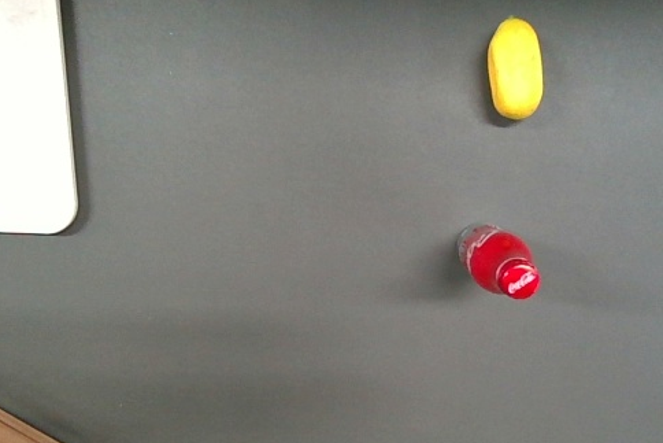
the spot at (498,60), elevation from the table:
0.044 meters
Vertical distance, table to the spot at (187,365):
0.000 meters
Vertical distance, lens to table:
0.552 meters
